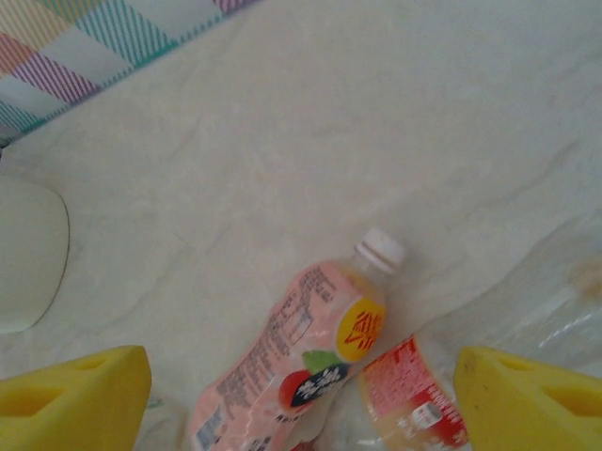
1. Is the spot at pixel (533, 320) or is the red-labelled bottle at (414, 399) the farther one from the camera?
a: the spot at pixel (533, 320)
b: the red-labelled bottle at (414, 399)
a
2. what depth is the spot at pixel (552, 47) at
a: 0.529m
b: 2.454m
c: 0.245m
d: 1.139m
c
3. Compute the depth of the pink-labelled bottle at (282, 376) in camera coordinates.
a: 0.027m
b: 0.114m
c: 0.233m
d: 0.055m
c
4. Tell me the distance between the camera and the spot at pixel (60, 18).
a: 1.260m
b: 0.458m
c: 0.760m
b
